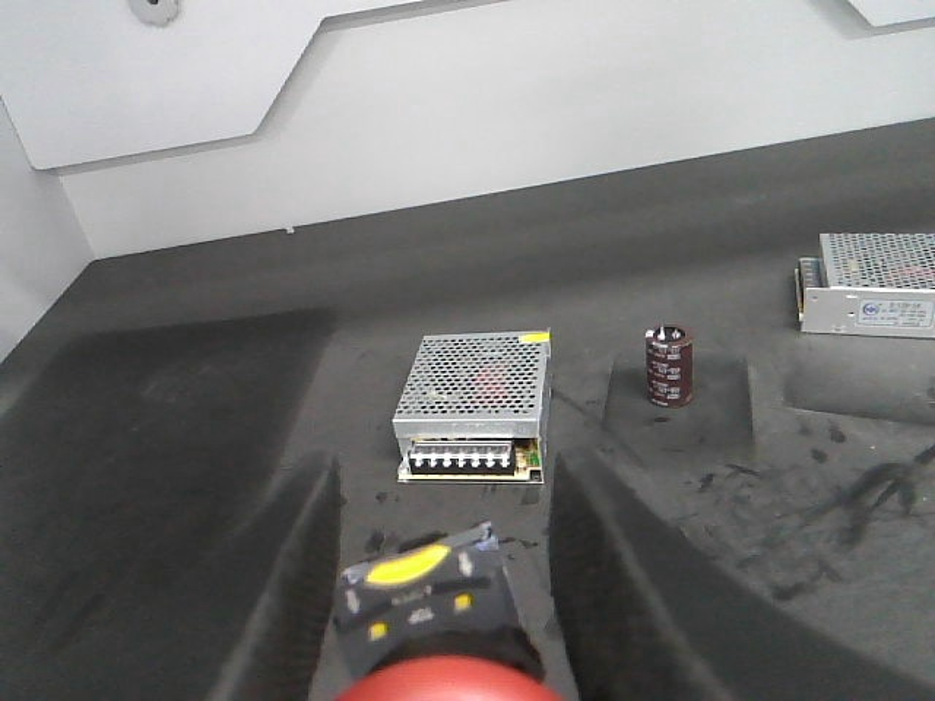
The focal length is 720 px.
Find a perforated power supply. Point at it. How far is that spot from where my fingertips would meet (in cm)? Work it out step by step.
Where the fingertips would meet: pixel (450, 499), depth ≈ 12.0 cm
Perforated power supply: pixel (472, 409), depth ≈ 46.9 cm
Ahead = object depth − fingertip depth = 46.9 − 12.0 = 34.9 cm
Right of the fingertips ≈ 1.5 cm
Down from the fingertips ≈ 2.9 cm
Distance = √(ahead² + right² + down²) = √(34.9² + 1.5² + 2.9²) = 35.1 cm
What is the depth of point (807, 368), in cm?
51.6
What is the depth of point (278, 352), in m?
0.654
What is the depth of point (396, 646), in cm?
9.9
